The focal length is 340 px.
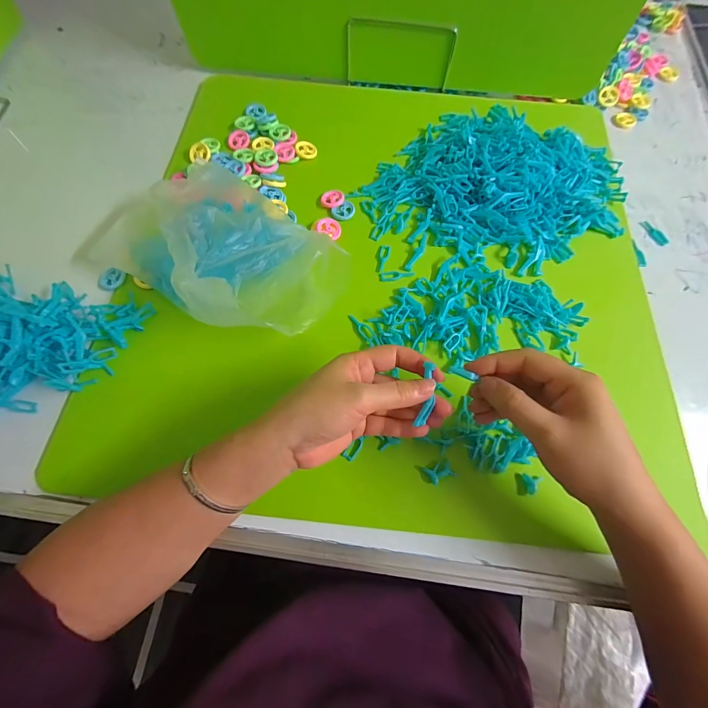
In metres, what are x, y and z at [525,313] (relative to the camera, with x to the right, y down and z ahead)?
(0.189, -0.044, 0.377)

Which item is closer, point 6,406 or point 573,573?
point 573,573

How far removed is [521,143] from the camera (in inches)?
16.75

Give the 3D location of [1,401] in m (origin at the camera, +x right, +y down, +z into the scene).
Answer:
(-0.339, 0.046, 0.328)

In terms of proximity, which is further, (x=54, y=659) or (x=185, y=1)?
(x=185, y=1)

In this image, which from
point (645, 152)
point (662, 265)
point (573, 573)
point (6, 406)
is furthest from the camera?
point (645, 152)

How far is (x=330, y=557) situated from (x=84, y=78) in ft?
2.40

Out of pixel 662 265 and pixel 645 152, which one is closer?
pixel 662 265

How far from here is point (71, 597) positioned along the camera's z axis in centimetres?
22.7

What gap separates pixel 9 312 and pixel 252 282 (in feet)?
0.70

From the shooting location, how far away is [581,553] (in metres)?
0.30

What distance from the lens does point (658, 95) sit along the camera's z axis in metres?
0.51

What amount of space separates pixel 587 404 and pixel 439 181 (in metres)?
0.32

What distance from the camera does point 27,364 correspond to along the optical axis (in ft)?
1.05

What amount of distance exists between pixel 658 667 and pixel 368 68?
710 mm

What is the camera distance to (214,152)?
0.44 metres

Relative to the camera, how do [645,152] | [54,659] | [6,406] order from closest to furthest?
1. [54,659]
2. [6,406]
3. [645,152]

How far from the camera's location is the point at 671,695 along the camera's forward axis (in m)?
0.24

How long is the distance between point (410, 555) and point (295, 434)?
0.534 ft

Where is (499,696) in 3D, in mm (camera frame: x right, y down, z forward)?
(126, 296, 295)

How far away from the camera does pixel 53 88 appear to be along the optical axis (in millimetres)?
496

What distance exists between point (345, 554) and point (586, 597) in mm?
202

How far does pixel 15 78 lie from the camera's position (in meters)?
0.49
